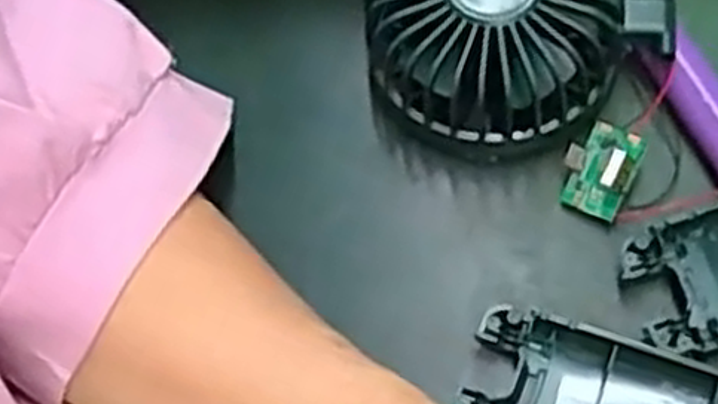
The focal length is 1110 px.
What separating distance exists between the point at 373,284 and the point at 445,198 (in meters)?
0.039

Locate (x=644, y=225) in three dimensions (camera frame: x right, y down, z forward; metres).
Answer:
(0.094, 0.007, 0.359)

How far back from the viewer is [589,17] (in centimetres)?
35.5

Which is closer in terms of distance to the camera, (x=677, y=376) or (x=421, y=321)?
(x=677, y=376)

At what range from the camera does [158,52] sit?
0.363 m

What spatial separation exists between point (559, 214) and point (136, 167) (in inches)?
5.52

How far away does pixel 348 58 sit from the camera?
0.412 metres

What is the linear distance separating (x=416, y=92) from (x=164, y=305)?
11.1 cm

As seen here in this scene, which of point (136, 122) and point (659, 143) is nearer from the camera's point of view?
point (136, 122)

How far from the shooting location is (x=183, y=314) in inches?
12.65

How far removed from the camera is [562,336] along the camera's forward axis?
0.348m

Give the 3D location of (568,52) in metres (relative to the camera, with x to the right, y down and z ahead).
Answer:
(0.067, -0.048, 0.351)

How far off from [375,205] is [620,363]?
0.105 m

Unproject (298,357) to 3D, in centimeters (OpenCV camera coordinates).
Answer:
(-1.7, 4.4, 31.5)

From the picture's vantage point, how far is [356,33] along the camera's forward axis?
1.357ft

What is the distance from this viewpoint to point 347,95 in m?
0.407

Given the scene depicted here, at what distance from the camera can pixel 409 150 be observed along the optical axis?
15.48 inches

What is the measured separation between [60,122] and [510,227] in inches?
5.91

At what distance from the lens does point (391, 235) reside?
386 mm

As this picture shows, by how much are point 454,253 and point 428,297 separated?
0.018m
